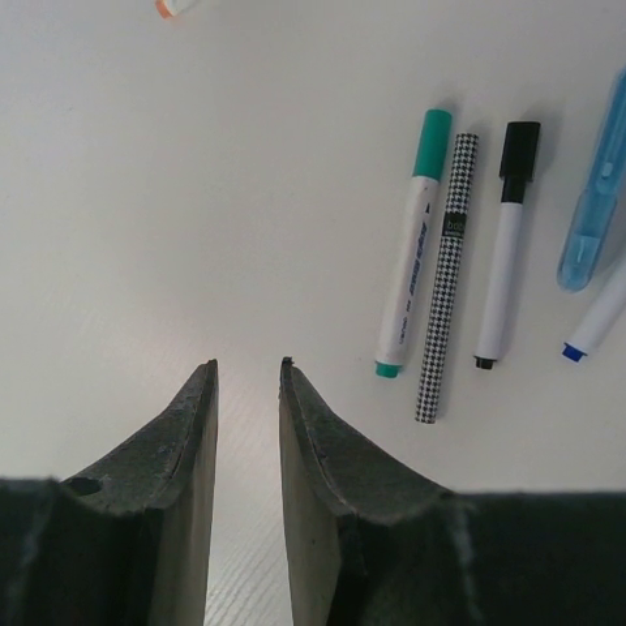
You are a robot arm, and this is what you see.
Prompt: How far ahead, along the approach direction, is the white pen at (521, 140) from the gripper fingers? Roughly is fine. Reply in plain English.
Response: About 12 cm.

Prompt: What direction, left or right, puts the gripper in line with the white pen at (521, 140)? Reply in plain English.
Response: Right for the white pen at (521, 140).

